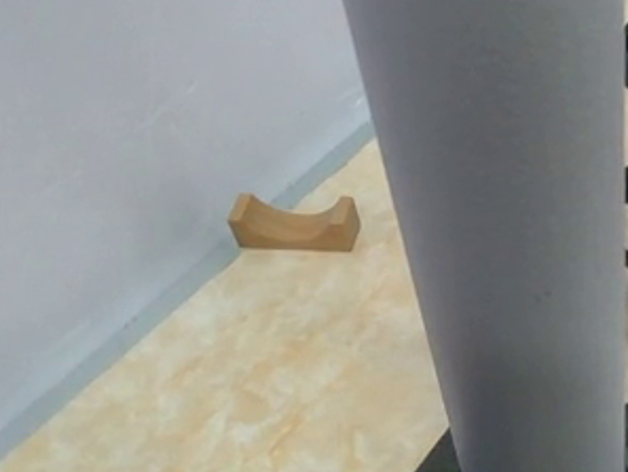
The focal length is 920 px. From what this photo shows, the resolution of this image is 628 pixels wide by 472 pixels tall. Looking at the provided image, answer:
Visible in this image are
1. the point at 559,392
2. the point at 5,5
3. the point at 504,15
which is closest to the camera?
the point at 504,15

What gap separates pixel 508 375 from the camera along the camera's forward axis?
78 millimetres

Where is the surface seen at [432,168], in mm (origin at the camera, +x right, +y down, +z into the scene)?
(8, -5, 65)

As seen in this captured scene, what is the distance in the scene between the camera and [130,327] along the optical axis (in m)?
0.598

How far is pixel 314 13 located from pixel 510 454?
58.9 cm

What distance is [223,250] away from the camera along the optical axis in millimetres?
623

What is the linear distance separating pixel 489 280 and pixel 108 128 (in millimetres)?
519

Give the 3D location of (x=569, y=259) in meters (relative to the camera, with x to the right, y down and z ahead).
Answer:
(0.020, 0.002, 0.070)

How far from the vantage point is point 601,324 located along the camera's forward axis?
77 millimetres

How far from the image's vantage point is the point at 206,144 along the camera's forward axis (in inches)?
24.46

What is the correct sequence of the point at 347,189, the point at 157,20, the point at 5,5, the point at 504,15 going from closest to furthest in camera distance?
the point at 504,15
the point at 5,5
the point at 157,20
the point at 347,189

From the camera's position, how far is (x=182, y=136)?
0.607m

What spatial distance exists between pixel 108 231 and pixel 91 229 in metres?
0.011

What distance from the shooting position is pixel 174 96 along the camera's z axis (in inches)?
23.38

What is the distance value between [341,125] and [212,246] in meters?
0.138

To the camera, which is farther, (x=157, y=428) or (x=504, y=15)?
(x=157, y=428)

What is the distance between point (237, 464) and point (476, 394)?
0.430m

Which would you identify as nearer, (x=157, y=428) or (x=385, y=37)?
(x=385, y=37)

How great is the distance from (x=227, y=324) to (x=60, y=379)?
10.0cm

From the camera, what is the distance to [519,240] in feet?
0.222

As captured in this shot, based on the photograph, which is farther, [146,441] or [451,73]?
[146,441]

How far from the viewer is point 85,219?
0.577 metres

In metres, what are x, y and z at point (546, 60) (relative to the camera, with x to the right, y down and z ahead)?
(0.015, -0.012, 0.059)
